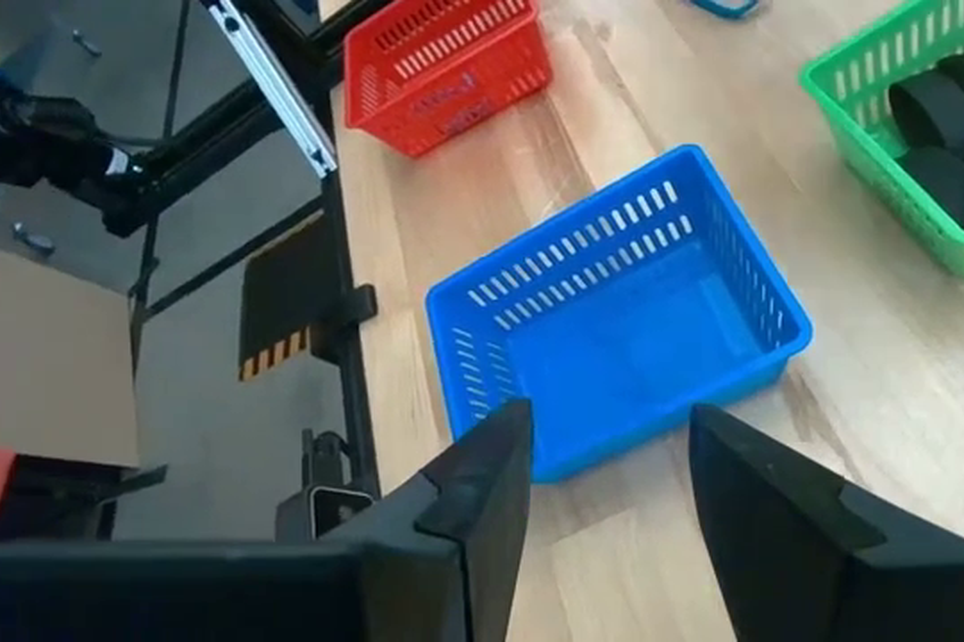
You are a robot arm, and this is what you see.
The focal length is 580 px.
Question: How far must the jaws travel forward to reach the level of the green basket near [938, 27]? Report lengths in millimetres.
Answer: 188 mm

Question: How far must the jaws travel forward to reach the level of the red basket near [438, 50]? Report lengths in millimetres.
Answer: 418 mm

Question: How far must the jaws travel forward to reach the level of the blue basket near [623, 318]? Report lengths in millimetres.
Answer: 191 mm

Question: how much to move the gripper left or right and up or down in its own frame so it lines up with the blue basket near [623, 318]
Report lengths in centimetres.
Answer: right: 2.3 cm and down: 4.8 cm

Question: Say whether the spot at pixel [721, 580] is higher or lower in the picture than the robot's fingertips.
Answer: lower

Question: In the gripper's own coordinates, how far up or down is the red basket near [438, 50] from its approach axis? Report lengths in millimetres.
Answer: up: 100 mm

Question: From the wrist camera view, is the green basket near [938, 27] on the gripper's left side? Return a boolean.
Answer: false

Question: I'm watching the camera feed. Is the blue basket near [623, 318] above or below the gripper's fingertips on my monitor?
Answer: above

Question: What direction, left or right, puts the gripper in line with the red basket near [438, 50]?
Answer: left

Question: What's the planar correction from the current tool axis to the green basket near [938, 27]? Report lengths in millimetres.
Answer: right: 156 mm and up: 90 mm

